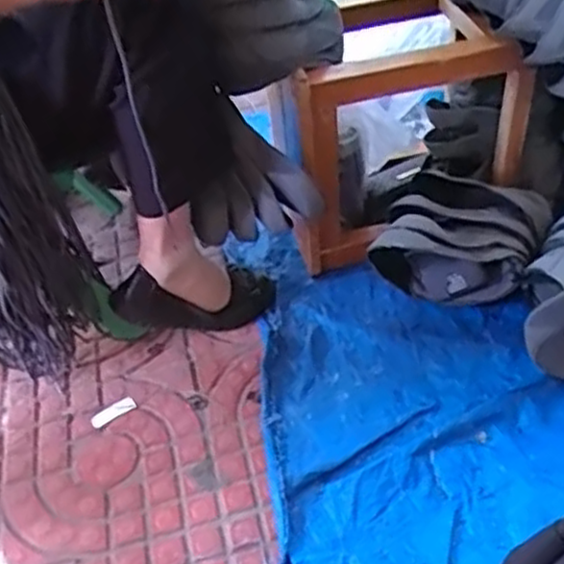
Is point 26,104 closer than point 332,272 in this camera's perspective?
Yes

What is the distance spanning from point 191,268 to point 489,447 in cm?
41.6

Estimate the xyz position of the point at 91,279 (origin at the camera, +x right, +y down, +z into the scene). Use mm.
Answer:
(-231, -3, 914)

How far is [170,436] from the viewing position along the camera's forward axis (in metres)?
0.897

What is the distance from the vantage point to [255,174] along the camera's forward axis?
90.6 cm

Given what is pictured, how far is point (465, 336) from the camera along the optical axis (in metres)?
0.957

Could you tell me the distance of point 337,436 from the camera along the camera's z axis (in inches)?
33.92

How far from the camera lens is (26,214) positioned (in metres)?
0.806

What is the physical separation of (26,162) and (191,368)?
0.342 meters

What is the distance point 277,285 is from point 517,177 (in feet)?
1.230

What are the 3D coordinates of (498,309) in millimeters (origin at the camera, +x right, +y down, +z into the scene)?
(290, 37, 979)

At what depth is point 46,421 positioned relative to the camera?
3.038ft

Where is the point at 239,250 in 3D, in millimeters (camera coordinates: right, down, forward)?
(-62, -47, 1095)

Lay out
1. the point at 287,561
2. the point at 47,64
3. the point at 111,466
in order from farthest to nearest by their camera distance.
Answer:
the point at 111,466
the point at 287,561
the point at 47,64

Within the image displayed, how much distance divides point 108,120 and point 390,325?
448 mm

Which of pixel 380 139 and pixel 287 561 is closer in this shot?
pixel 287 561

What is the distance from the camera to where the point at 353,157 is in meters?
1.008

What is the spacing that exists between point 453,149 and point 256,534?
599 millimetres

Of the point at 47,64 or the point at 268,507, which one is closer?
the point at 47,64

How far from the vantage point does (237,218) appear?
3.029 ft

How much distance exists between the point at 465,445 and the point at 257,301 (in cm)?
34.4

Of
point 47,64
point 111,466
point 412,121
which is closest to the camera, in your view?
point 47,64

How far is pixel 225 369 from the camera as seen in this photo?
95.8 centimetres
